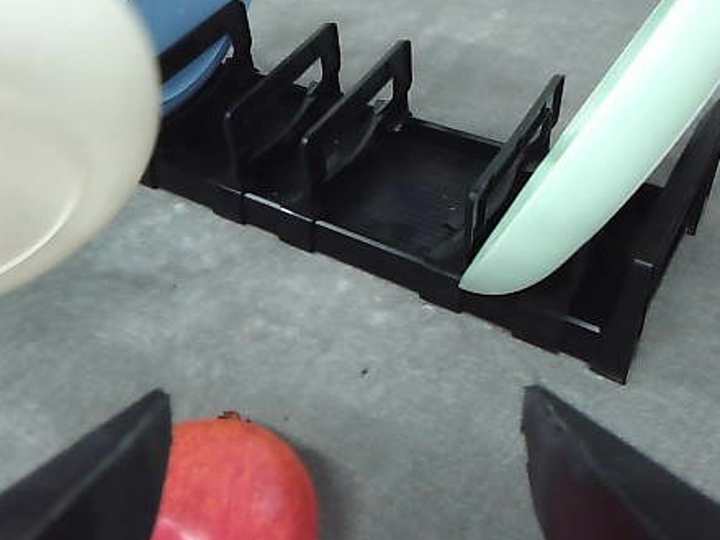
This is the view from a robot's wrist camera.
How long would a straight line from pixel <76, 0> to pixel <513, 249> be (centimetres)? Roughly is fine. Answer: Roughly 19 centimetres
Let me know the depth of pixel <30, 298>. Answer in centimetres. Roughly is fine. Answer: Roughly 41 centimetres
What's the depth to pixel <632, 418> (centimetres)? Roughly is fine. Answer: Roughly 33 centimetres
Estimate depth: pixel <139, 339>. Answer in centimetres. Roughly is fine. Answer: Roughly 39 centimetres
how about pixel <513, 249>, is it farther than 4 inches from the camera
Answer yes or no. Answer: Yes
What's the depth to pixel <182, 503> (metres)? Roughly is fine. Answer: Roughly 0.25 metres
